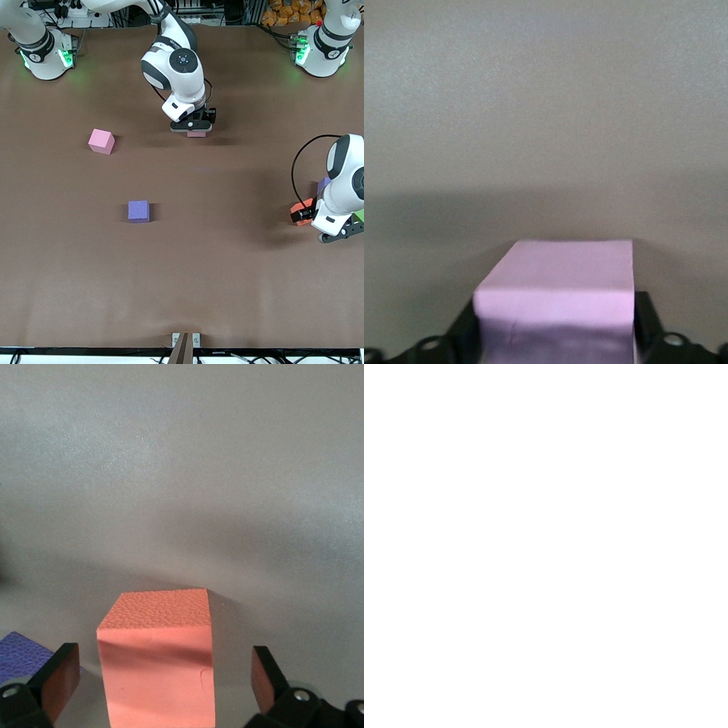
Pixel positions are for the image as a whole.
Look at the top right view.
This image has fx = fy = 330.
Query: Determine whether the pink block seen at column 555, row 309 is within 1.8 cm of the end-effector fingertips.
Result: Nope.
